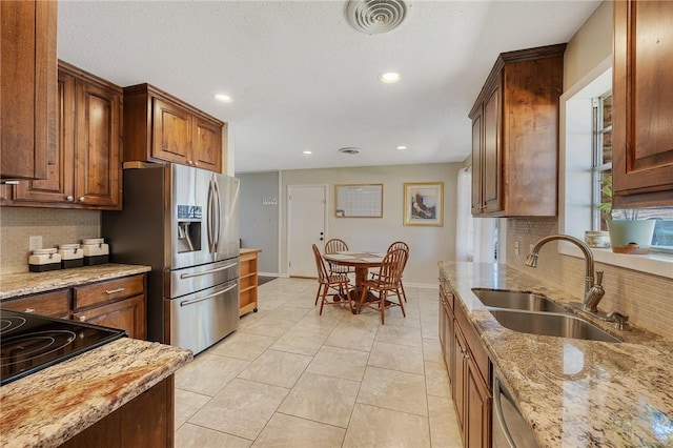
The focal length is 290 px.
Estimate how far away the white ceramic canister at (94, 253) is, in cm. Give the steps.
Endpoints: (81, 247), (109, 247)
Actual span ≈ 22.4 cm
Apparent span = 109 - 81 = 28 px
Depth = focal length · actual span / apparent span = 290 · 22.4 / 28 = 232.0 cm
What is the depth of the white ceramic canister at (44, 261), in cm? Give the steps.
Endpoints: (27, 260), (61, 260)
Actual span ≈ 24.0 cm
Apparent span = 61 - 27 = 34 px
Depth = focal length · actual span / apparent span = 290 · 24.0 / 34 = 204.7 cm
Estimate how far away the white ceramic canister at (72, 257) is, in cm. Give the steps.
Endpoints: (58, 251), (83, 251)
Actual span ≈ 19.4 cm
Apparent span = 83 - 58 = 25 px
Depth = focal length · actual span / apparent span = 290 · 19.4 / 25 = 225.0 cm
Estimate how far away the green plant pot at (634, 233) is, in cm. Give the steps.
Endpoints: (608, 232), (654, 232)
Actual span ≈ 20.6 cm
Apparent span = 654 - 608 = 46 px
Depth = focal length · actual span / apparent span = 290 · 20.6 / 46 = 129.9 cm
